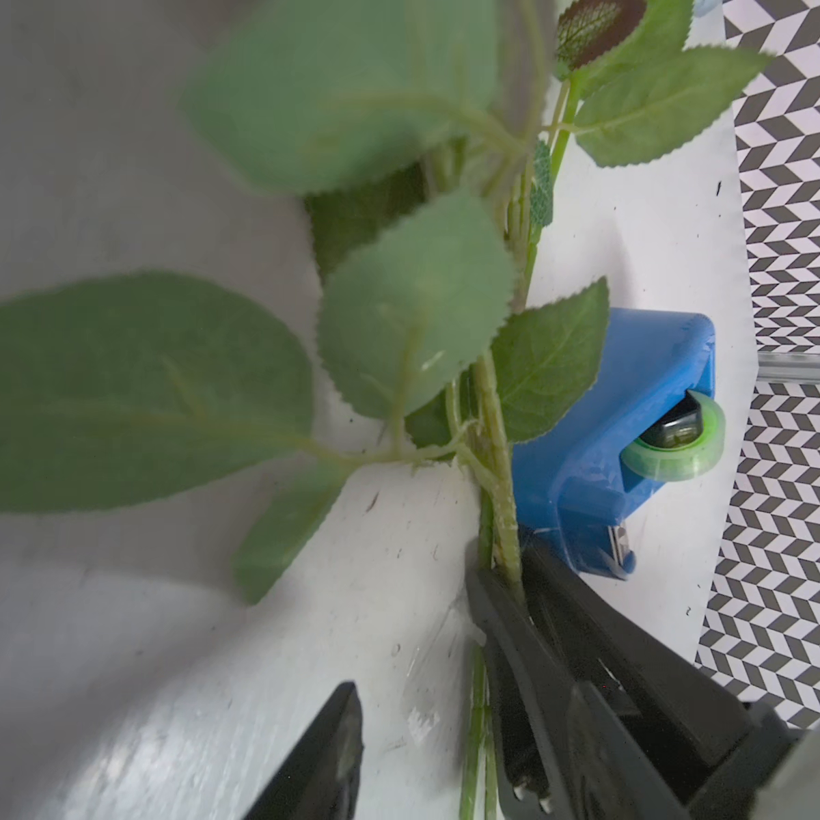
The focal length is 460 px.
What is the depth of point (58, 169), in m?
0.069
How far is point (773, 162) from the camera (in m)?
0.397
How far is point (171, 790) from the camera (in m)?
0.097
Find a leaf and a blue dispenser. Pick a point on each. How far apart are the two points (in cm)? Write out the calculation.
Leaf: at (661, 100), depth ~ 14.1 cm
Blue dispenser: at (575, 485), depth ~ 15.9 cm
Gap across the image ~ 11.5 cm
Depth gap = 15.9 - 14.1 = 1.8 cm
Straight-line distance = sqrt(gap across the image**2 + depth gap**2) = sqrt(11.5**2 + 1.8**2) = 11.6 cm
